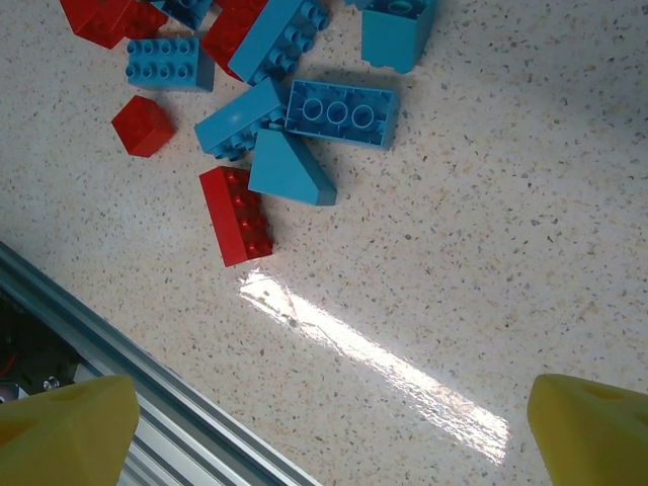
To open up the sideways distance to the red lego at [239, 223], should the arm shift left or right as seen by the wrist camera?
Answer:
right
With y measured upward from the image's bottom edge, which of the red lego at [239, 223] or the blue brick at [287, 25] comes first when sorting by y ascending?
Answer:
the red lego
